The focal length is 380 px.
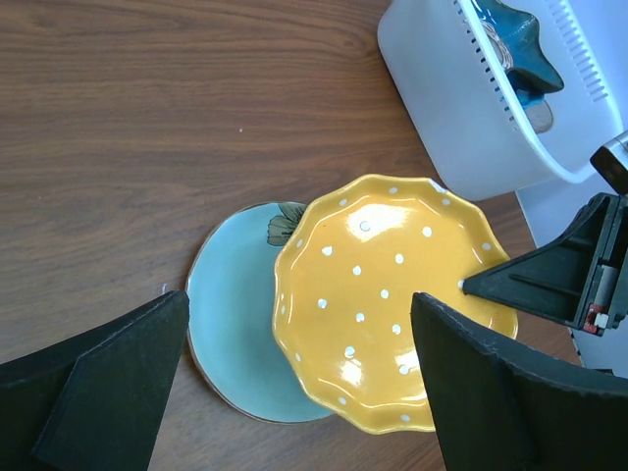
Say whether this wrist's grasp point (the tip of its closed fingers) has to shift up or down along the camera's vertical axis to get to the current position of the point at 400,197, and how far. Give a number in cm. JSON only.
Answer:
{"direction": "up", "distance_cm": 5.8}

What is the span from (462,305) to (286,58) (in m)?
0.335

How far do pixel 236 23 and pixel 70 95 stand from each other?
0.198m

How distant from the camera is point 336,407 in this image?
0.270 metres

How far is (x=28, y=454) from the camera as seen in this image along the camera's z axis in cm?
6.6

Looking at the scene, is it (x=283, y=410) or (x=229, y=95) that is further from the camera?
(x=229, y=95)

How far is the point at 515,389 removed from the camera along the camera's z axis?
0.072 metres

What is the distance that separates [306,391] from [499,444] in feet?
0.668

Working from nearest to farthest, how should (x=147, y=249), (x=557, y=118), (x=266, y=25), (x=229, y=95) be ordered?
(x=147, y=249) < (x=229, y=95) < (x=266, y=25) < (x=557, y=118)

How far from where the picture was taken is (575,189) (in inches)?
23.38

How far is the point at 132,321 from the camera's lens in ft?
0.357

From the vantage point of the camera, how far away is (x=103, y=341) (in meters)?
0.092

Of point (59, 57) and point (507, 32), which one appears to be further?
point (507, 32)

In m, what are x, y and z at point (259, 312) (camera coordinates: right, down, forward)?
(-0.054, 0.066, 0.342)

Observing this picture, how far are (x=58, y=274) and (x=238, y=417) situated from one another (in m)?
0.179

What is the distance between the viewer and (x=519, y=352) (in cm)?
8.7

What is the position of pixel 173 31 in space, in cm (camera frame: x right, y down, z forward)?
(-14.7, -20.6, 37.7)

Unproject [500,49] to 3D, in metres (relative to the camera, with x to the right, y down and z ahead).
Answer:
(0.251, -0.263, 0.526)

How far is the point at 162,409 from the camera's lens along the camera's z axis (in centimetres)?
12.4

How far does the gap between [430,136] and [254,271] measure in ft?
1.003

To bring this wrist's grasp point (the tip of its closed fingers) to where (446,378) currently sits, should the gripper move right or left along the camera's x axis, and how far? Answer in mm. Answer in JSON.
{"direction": "right", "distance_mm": 44}

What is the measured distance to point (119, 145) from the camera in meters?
0.323

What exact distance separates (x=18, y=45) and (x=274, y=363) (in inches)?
13.08

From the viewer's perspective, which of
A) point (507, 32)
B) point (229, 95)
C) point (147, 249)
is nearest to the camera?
point (147, 249)

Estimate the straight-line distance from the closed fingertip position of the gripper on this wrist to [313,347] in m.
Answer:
0.151

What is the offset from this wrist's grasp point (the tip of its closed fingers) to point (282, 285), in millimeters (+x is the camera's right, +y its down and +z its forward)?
(-20, 10, 135)

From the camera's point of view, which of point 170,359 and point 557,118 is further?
point 557,118
